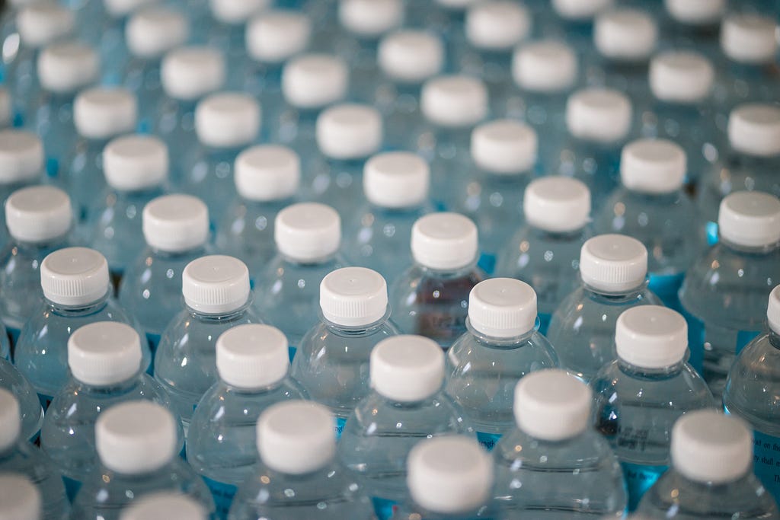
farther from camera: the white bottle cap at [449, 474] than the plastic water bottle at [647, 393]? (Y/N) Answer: N
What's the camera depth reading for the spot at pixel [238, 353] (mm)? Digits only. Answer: 603
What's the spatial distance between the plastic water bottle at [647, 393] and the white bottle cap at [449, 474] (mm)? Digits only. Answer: 127
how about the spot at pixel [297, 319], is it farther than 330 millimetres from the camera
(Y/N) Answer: Y
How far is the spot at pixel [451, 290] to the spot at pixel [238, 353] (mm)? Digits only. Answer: 141
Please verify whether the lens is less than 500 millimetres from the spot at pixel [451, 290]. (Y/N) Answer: N
